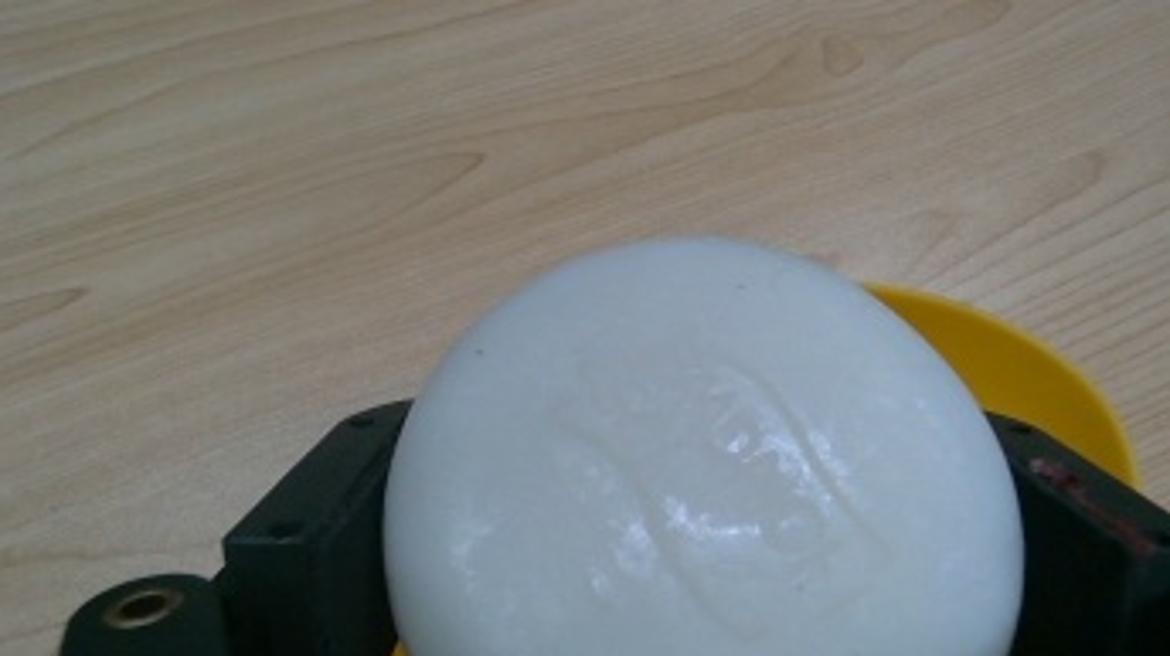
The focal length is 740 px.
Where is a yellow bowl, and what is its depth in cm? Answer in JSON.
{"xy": [1032, 382], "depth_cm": 11.0}
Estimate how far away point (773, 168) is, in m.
0.191
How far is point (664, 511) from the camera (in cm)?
6.6
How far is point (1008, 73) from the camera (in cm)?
20.7
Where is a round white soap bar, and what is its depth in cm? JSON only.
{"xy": [702, 528], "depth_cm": 6.5}
